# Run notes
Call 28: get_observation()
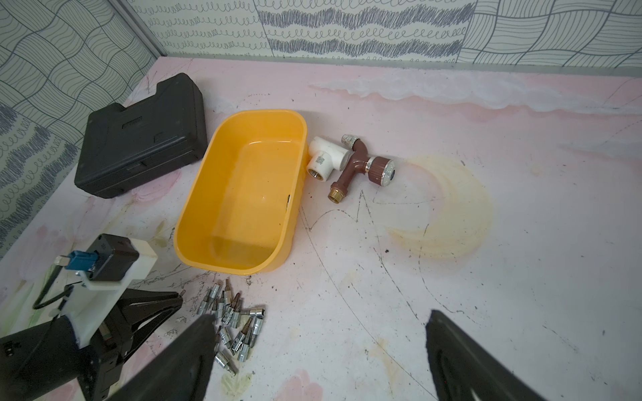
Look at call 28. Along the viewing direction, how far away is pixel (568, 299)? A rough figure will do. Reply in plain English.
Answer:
25 centimetres from the camera.
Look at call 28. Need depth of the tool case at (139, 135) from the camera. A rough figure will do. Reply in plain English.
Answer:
That's 42 centimetres.
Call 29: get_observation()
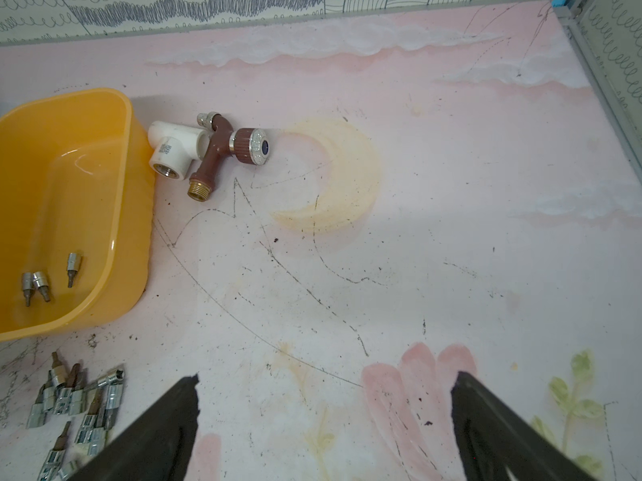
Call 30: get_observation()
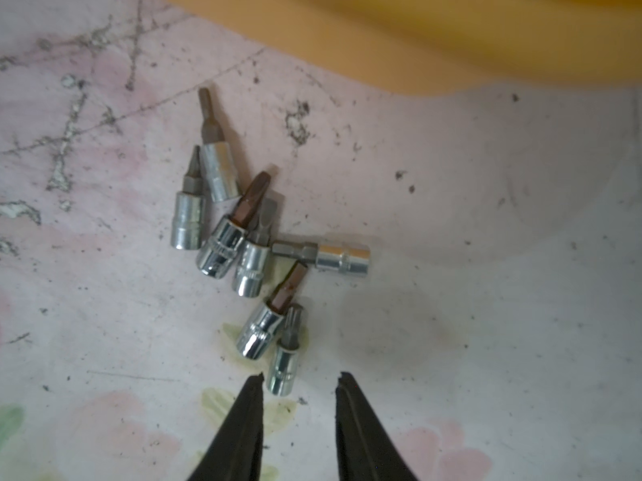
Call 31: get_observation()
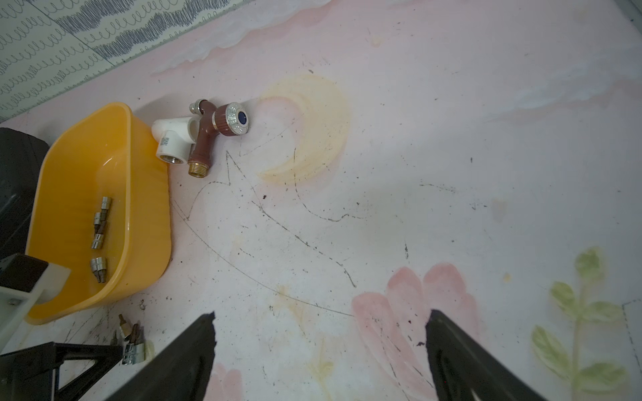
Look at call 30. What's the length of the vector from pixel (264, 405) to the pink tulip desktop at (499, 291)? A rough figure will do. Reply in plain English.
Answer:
It's about 10 centimetres.
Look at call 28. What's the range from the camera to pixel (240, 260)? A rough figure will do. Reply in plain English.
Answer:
34 centimetres from the camera.
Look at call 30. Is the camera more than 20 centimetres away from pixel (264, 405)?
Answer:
nope
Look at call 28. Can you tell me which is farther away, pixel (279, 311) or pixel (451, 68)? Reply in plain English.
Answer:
I'd go with pixel (451, 68).
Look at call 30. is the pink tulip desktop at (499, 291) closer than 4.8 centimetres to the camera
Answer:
nope
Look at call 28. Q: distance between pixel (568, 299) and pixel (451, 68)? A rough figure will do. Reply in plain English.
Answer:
Best guess: 38 centimetres.
